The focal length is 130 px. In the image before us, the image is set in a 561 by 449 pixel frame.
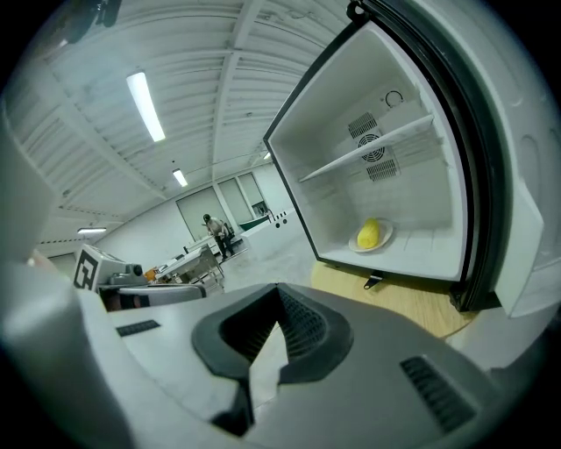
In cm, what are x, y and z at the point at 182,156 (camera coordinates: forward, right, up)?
(241.7, -222.3, 154.1)

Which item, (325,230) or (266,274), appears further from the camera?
(266,274)

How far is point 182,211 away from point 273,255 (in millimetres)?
3509

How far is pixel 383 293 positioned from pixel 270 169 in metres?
4.82

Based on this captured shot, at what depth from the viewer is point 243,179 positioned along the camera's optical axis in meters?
4.39

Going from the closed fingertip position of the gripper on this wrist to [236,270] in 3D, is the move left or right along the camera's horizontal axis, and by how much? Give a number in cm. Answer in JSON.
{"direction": "left", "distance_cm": 89.8}

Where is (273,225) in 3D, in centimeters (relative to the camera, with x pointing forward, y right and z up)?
(275.1, -14.8, -4.0)

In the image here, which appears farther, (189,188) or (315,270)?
(189,188)

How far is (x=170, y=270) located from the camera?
1.42 m

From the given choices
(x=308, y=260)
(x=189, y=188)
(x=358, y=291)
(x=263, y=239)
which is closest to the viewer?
(x=358, y=291)

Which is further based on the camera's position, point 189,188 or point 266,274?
point 189,188

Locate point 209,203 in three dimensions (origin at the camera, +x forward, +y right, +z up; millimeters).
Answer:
(4168, -2396, 685)

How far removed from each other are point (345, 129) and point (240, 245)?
407.6 cm

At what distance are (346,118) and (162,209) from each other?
5.23 metres

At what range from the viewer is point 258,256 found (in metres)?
2.59

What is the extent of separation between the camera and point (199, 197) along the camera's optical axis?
4.04 m

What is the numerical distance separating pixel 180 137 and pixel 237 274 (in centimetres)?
287.1

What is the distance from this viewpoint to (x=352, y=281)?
316 mm

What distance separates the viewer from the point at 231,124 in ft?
7.57

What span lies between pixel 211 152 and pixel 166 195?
2.16m

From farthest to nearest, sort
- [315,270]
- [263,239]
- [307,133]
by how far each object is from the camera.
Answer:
[263,239] > [315,270] > [307,133]

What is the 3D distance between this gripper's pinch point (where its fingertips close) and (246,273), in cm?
242.5

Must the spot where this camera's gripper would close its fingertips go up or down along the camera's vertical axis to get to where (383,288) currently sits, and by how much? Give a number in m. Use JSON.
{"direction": "down", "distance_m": 0.095}

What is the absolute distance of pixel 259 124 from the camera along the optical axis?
275.0 centimetres

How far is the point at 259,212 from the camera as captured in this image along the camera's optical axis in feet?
14.63

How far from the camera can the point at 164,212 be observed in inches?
139.86

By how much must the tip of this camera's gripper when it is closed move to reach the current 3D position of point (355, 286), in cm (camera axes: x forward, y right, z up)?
(18.8, 20.1, -10.8)
